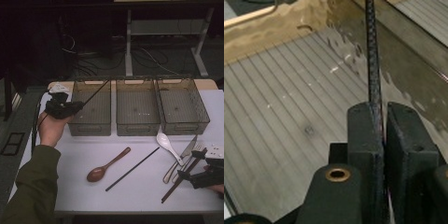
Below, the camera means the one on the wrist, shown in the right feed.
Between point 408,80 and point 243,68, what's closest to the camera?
point 408,80
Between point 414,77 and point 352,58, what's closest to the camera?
point 414,77
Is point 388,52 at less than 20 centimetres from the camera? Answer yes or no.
no
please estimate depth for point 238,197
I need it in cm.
22.2
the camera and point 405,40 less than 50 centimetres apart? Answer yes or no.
yes
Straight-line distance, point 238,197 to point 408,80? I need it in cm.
15.6
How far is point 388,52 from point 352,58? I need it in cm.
6.2
